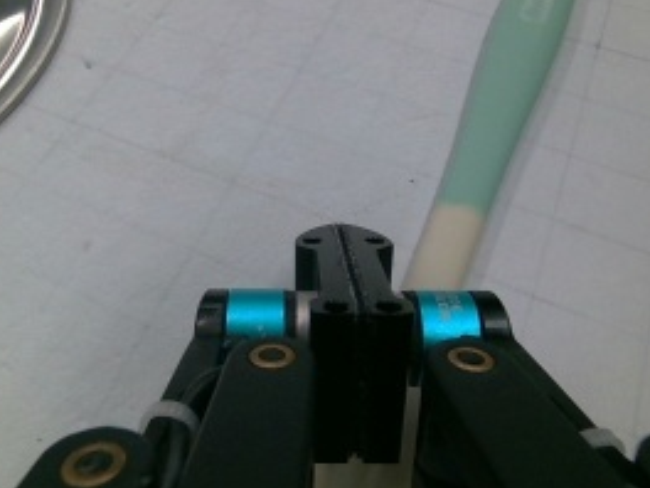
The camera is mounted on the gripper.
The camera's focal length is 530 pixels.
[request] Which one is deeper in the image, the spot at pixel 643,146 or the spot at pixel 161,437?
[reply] the spot at pixel 643,146
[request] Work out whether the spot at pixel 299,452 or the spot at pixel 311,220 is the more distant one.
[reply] the spot at pixel 311,220
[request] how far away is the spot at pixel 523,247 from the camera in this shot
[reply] 0.123m
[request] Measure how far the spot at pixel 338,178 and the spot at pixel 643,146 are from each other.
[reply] 0.076m
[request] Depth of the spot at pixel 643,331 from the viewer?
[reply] 0.114m
